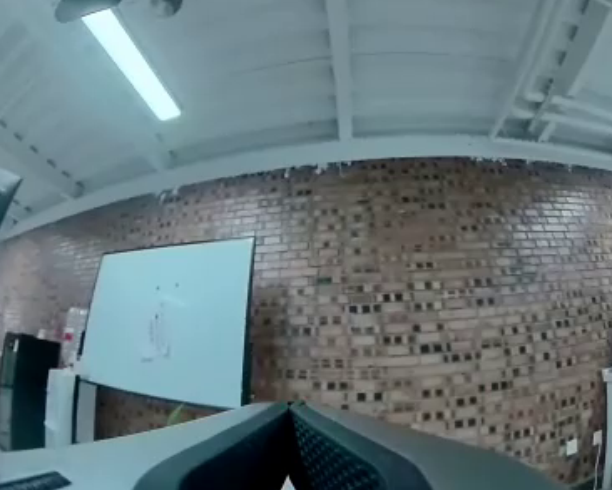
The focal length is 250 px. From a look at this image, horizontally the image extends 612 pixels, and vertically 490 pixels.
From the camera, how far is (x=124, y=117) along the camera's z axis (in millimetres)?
2259

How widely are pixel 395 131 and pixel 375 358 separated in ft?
7.996

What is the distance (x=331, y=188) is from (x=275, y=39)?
1.391m

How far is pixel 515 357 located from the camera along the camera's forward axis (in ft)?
4.822

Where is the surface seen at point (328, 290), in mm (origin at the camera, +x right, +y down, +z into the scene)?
(173, 342, 1890)

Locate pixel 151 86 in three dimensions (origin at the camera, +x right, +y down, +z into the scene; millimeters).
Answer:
(-1170, -1266, 1620)

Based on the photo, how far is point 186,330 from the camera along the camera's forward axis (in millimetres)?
1502

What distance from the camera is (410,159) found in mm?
2337

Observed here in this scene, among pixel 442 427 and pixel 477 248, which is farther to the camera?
pixel 477 248

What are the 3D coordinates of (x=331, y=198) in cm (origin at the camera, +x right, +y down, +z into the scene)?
(23.1, -42.0, 225.0)

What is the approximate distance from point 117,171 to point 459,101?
170.58 inches

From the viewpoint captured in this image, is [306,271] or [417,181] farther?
[417,181]

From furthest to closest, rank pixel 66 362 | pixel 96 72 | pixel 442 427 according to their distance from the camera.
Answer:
pixel 96 72 > pixel 66 362 > pixel 442 427

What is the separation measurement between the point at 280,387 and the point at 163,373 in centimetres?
82.2

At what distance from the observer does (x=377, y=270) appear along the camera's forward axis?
75.03 inches

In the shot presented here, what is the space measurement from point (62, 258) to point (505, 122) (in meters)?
5.823

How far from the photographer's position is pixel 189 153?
2.957 m

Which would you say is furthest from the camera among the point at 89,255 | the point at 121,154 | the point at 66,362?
the point at 121,154

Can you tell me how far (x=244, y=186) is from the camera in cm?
246.3

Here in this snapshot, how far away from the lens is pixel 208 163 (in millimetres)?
2683

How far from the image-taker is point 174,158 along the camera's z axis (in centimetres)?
300.0

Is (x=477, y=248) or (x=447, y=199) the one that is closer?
(x=477, y=248)

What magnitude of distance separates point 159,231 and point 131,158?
1.362m
